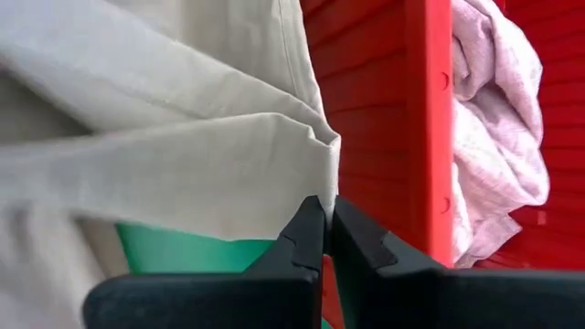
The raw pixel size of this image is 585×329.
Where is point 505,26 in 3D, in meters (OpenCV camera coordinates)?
(0.231, -0.151, 0.318)

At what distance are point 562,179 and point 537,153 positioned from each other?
123 millimetres

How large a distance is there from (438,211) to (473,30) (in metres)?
0.265

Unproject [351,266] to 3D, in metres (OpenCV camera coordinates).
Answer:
(0.015, 0.025, 0.074)

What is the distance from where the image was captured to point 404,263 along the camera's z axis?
60 millimetres

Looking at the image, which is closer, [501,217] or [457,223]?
[457,223]

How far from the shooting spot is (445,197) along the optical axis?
0.532 feet

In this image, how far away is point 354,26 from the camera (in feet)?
0.727

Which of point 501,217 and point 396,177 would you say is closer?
point 396,177

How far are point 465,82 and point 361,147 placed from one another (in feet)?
0.794

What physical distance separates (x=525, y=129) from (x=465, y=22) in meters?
0.159

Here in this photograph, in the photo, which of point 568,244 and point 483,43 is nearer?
point 483,43

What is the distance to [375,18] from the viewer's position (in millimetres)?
197

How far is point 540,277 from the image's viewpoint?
3.5 centimetres

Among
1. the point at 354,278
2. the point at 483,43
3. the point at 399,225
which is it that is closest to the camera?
the point at 354,278

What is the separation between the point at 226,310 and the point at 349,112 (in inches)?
8.61

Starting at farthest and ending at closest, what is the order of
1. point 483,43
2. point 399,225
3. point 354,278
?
1. point 483,43
2. point 399,225
3. point 354,278

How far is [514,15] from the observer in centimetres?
47.5

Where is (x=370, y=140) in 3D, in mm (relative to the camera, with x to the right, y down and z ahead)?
(56, -18, 214)

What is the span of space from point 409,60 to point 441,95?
0.027 m

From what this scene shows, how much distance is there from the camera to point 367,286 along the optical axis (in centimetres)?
6.3

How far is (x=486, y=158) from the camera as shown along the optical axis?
346 millimetres

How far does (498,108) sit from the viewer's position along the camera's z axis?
38.2 cm
